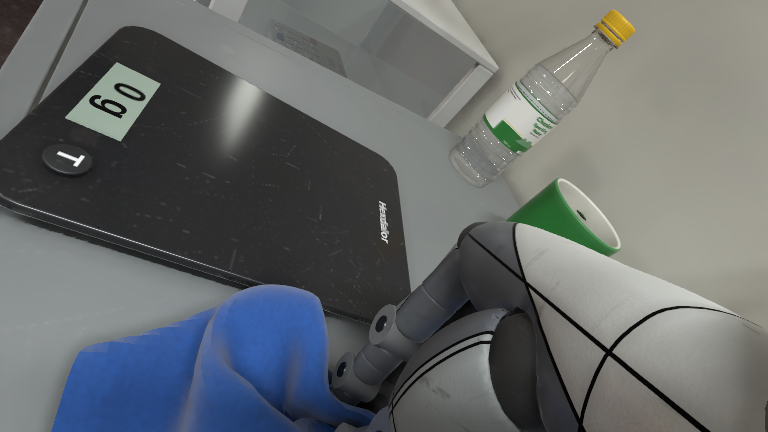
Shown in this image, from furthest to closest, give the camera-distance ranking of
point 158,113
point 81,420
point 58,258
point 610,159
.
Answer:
1. point 610,159
2. point 158,113
3. point 58,258
4. point 81,420

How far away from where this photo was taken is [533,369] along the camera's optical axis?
0.249 feet

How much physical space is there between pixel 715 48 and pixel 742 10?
0.039m

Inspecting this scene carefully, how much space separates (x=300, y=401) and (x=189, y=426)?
38mm

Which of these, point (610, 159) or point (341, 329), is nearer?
point (341, 329)

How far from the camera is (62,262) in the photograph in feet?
0.558

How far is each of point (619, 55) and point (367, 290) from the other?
453 mm

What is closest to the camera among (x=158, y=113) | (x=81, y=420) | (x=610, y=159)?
(x=81, y=420)

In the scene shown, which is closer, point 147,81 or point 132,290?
point 132,290

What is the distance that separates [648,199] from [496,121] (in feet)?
0.588

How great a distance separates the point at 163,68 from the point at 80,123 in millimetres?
78

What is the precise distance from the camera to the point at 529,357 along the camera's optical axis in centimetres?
7.7

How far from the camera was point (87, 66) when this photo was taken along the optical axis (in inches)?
8.62

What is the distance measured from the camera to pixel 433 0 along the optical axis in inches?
25.12

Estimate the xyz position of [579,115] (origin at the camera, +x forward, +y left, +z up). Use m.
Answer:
(0.514, -0.248, 0.127)

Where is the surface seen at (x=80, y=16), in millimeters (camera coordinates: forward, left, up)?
(282, 211, 139)

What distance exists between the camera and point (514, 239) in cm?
10.8

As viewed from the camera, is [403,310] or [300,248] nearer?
[403,310]

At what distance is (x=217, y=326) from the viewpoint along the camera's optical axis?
0.156 m

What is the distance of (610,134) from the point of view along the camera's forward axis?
0.476 metres

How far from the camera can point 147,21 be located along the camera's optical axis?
0.997 ft

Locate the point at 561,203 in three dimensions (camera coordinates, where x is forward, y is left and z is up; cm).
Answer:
(33.1, -14.5, 1.0)

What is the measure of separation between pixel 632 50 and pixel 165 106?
0.504 meters
